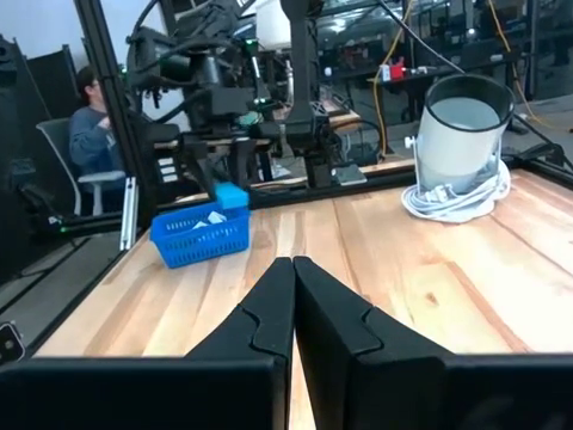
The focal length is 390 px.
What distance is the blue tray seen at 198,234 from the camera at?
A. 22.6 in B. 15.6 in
A. 22.6 in
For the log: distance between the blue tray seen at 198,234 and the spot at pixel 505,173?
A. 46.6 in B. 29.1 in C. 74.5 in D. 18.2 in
D. 18.2 in
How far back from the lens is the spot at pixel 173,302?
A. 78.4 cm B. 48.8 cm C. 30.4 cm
B. 48.8 cm
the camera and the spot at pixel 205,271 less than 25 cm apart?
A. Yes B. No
B. No
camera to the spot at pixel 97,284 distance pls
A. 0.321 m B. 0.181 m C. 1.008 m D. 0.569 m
D. 0.569 m
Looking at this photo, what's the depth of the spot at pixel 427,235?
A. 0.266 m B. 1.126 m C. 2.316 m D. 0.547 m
D. 0.547 m
